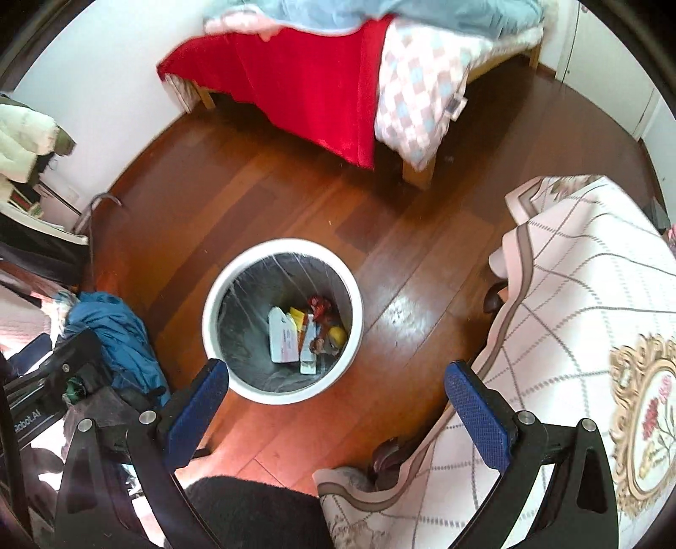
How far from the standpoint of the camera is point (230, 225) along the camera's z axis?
0.788 metres

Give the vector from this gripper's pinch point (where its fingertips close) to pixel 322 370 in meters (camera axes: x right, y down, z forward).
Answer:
(-0.032, 0.149, 0.426)

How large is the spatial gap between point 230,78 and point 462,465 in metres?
1.199

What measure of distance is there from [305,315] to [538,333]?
0.440 metres

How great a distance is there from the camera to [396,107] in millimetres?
438

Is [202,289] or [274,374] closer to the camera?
[274,374]

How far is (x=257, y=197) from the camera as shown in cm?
81.0

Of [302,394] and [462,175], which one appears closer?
[302,394]

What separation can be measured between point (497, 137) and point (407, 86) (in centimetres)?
65.5

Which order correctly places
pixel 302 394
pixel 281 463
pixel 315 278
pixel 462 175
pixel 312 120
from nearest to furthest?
pixel 302 394
pixel 315 278
pixel 281 463
pixel 312 120
pixel 462 175

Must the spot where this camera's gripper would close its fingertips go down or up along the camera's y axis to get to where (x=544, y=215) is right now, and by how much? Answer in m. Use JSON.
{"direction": "up", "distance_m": 0.140}

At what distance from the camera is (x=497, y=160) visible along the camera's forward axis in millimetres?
720

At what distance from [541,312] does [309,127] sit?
0.763 meters

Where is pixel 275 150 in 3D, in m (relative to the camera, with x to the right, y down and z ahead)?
(-0.234, -0.525, 0.886)

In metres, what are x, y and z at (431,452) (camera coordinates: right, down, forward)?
(0.102, 0.177, 0.225)

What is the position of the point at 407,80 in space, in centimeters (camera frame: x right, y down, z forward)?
(13.9, -40.4, 37.5)

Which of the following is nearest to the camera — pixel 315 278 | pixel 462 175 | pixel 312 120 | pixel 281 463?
pixel 315 278

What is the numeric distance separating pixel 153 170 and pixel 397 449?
160.2 centimetres

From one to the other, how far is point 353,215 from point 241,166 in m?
0.523

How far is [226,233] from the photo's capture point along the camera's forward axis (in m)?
0.779

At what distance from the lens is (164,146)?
3.708ft

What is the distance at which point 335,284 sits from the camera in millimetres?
424

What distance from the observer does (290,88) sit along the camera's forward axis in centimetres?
58.3

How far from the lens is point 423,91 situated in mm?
372

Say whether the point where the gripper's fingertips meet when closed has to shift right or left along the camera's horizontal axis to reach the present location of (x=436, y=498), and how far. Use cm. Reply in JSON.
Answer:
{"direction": "right", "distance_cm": 8.1}

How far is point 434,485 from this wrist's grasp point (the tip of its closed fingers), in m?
0.166

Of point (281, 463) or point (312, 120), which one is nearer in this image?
point (281, 463)
